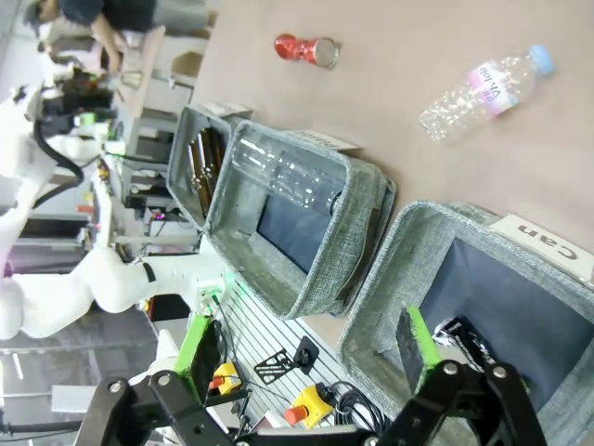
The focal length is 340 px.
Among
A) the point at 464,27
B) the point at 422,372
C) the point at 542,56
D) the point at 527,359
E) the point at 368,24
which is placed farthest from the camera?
the point at 368,24

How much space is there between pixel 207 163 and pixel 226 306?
46.5 centimetres

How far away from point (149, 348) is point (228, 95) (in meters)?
3.556

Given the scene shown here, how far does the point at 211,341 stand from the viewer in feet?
0.409

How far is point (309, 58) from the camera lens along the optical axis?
1.609 ft

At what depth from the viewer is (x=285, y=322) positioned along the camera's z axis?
2.626 feet

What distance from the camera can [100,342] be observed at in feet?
10.629

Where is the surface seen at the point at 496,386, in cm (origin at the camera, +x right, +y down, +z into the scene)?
(5.9, 4.7, 8.1)

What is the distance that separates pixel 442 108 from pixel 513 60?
0.343 ft

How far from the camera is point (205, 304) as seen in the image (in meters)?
0.986

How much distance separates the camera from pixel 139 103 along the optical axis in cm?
197.6

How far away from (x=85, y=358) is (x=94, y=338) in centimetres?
31.0

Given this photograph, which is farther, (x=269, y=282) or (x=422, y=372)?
(x=269, y=282)

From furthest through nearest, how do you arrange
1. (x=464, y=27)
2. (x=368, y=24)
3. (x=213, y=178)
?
(x=213, y=178) → (x=368, y=24) → (x=464, y=27)

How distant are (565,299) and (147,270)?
3.035 feet

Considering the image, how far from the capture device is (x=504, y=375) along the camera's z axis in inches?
3.38

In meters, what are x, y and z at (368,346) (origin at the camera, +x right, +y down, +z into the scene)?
(0.092, 0.153, 0.417)

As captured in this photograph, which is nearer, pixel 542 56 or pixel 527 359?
pixel 542 56

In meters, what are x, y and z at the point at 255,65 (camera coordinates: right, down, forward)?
(-0.092, -0.358, 0.677)

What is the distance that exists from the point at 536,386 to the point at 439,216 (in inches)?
8.91

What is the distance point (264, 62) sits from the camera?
2.137ft

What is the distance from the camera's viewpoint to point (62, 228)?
4411mm

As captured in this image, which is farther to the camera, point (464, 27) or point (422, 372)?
point (464, 27)
